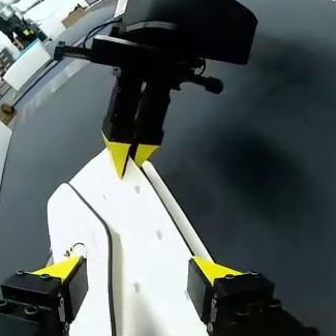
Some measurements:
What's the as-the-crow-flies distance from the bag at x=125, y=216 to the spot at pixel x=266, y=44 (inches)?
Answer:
~14.7 in
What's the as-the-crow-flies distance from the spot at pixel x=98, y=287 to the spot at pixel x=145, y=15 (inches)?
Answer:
~7.2 in
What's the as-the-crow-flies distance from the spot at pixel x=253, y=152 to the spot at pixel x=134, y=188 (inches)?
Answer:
~5.2 in
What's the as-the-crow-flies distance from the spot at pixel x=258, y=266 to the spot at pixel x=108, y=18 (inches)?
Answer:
~54.1 in
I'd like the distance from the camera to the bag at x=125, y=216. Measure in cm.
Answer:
~17.7 cm
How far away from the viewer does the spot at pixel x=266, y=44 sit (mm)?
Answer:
~325 mm
